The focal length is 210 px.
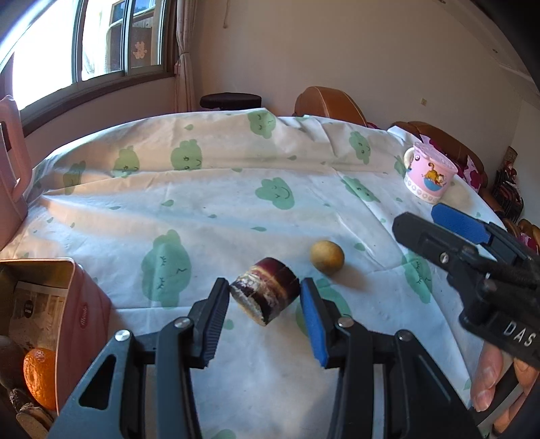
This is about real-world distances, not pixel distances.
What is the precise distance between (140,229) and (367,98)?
8.562 ft

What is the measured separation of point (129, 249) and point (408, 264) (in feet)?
0.887

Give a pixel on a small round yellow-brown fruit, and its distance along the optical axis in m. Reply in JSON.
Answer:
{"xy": [327, 259], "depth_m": 0.154}

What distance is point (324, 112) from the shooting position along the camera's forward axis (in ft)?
3.465

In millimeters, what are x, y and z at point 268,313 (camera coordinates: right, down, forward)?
(2, 44, 103)

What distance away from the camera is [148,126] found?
0.804 feet

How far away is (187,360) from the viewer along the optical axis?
0.063 meters

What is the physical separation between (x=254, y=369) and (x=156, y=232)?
0.142 m

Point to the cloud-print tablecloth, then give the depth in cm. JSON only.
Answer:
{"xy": [209, 209], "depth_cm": 20.7}

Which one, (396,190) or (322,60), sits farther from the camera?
(322,60)

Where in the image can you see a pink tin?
[73, 270]

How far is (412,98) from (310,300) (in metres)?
2.917

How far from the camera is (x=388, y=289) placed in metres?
0.154

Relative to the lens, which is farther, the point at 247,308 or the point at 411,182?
the point at 411,182

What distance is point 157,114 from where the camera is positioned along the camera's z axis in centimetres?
151.5

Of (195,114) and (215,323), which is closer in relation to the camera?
(215,323)

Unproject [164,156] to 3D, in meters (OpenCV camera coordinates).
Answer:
(-0.136, -0.102, 0.246)

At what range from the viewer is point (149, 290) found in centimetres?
13.4

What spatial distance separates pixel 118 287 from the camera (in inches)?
5.15

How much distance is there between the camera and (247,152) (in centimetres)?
27.2
